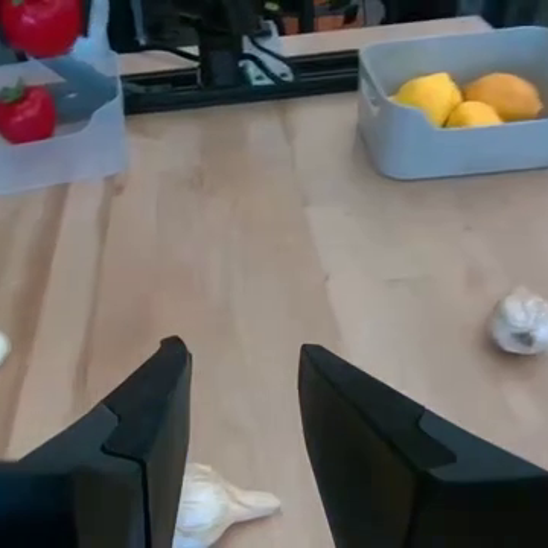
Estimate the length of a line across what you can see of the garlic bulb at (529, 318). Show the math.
Physical size ≈ 4.0 cm
Edge pixels: (509, 352), (541, 299)
Size in pixels = √((541 - 509)² + (352 - 299)²) = 62 px
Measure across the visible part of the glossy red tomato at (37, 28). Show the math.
Physical size ≈ 6.0 cm
Edge pixels: (2, 28), (81, 28)
Size in pixels = 81 - 2 = 79 px
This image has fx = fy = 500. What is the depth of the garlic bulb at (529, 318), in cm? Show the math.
Distance from the camera = focal length × physical size / size in pixels = 500 × 4.0 / 62 = 32.3 cm
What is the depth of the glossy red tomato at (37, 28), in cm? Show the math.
Distance from the camera = focal length × physical size / size in pixels = 500 × 6.0 / 79 = 38.0 cm
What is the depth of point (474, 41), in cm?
50.5
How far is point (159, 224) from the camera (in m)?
0.469
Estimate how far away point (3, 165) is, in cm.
49.8
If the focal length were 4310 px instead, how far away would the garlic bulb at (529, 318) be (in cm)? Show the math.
Distance from the camera = focal length × physical size / size in pixels = 4310 × 4.0 / 62 = 278.1 cm
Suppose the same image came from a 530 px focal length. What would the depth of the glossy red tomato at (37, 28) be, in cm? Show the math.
Distance from the camera = focal length × physical size / size in pixels = 530 × 6.0 / 79 = 40.3 cm
